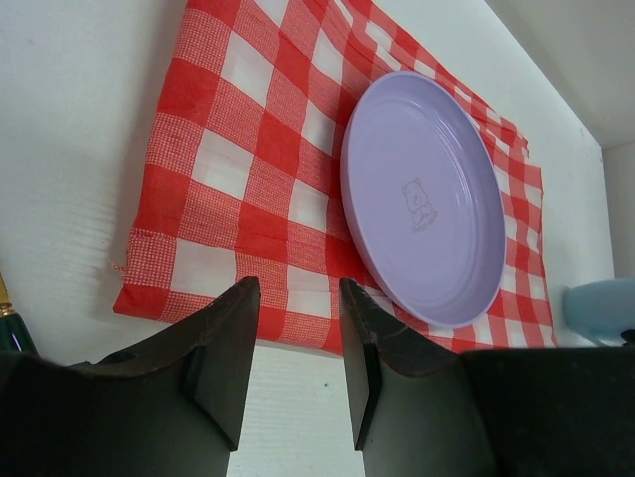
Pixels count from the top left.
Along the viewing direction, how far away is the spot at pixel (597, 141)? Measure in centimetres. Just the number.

75

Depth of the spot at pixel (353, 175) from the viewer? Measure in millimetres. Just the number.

270

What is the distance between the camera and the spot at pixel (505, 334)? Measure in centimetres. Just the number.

36

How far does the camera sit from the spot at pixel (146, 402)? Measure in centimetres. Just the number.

5

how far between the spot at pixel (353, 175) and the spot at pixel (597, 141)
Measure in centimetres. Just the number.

72

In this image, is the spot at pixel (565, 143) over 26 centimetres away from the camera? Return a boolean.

true

